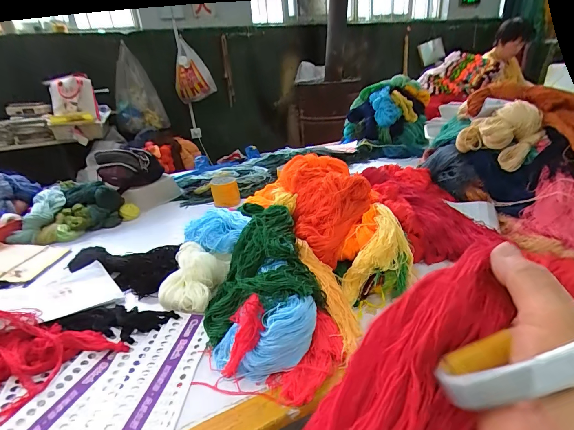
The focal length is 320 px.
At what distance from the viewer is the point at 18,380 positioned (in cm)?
47.0

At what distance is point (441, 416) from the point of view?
6.12 inches

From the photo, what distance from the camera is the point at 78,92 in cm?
210.6

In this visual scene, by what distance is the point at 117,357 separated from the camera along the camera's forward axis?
0.499 m

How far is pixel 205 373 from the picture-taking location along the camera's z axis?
1.519 feet

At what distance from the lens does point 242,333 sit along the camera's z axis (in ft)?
1.475

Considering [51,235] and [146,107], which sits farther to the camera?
[146,107]

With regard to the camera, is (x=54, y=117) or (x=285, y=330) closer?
(x=285, y=330)

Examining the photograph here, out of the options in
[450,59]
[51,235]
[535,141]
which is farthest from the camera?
[450,59]

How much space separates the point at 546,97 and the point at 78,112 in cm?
245.4

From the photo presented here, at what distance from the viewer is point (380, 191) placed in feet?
2.416

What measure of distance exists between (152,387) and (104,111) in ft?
8.035

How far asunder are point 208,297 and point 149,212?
58.9 centimetres

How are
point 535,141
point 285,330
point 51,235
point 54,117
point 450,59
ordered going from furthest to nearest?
point 54,117
point 450,59
point 51,235
point 535,141
point 285,330

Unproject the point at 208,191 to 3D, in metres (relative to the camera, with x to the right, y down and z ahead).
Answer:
(-0.262, -0.077, 1.085)

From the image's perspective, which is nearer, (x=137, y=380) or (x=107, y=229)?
(x=137, y=380)

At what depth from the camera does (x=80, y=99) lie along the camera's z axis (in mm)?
2132

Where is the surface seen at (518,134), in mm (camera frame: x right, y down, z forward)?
(520, -180, 726)

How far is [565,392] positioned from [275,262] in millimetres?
435

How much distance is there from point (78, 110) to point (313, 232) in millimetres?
2219

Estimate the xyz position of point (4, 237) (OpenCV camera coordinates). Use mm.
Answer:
(-765, 60, 877)

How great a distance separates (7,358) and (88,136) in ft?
6.795

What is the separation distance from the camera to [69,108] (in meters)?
2.148
